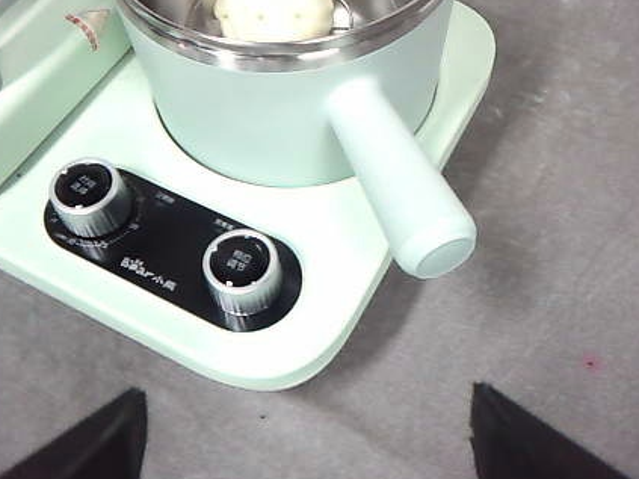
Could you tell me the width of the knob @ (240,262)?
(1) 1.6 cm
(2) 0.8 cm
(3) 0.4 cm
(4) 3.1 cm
4

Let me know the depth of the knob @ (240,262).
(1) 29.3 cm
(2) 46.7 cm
1

